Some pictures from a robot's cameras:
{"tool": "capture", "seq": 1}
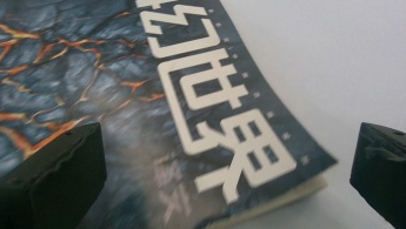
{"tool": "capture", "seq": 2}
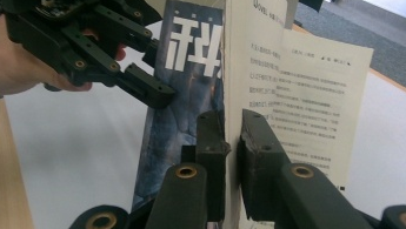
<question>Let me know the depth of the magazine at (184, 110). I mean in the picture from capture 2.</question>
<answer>191mm</answer>
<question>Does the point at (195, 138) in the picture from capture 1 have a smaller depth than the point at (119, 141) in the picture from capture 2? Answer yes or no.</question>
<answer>yes</answer>
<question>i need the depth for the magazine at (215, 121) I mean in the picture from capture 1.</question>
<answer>123mm</answer>
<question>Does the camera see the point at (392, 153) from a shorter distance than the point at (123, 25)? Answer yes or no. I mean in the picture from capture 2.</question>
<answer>no</answer>
